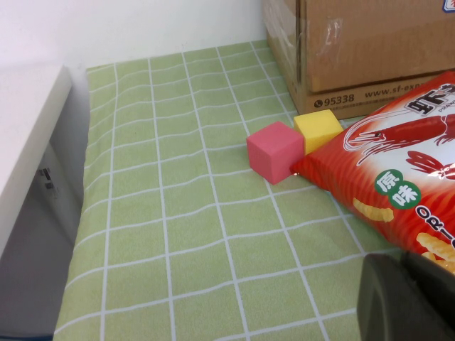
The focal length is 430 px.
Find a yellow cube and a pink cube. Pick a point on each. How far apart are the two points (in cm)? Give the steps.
Yellow cube: at (318, 129), depth ~ 38.8 cm
Pink cube: at (274, 149), depth ~ 37.5 cm
Difference in the image plane ~ 4.5 cm
Depth difference = 38.8 - 37.5 = 1.3 cm
Total distance = sqrt(difference in the image plane**2 + depth difference**2) = sqrt(4.5**2 + 1.3**2) = 4.7 cm
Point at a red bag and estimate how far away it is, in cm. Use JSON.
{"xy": [398, 163], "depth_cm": 30.1}
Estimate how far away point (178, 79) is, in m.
0.575
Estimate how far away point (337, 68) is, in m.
0.404
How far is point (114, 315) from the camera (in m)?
0.310
